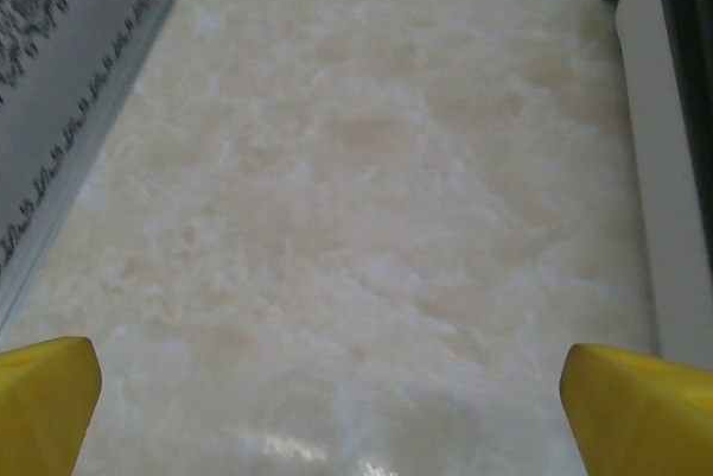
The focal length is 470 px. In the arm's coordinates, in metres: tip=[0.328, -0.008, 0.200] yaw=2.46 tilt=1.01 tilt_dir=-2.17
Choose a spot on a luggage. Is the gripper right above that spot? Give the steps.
Luggage: pixel (666, 144)
Going straight down, the gripper lands at: (373, 437)
Gap right in the picture ~ 0.159 m
Gap up in the picture ~ 0.129 m
Picture right, in the arm's axes = (cos(yaw), sin(yaw)) = (cos(2.46), sin(2.46)) = (-0.777, 0.630)
Picture up, in the arm's axes = (-sin(yaw), cos(yaw)) = (-0.630, -0.777)
Move = gap right * picture right + gap up * picture up = 0.159 * (-0.777, 0.630) + 0.129 * (-0.630, -0.777) = (-0.205, 0.000) m
Target = tip + move = (0.328, -0.008) + (-0.205, 0.000) = (0.123, -0.008) m
Distance to move = sqrt((-0.205)**2 + 0.000**2) = 0.205 m
Lined up (within 0.02 m)? 0.205 >= 0.02, so no
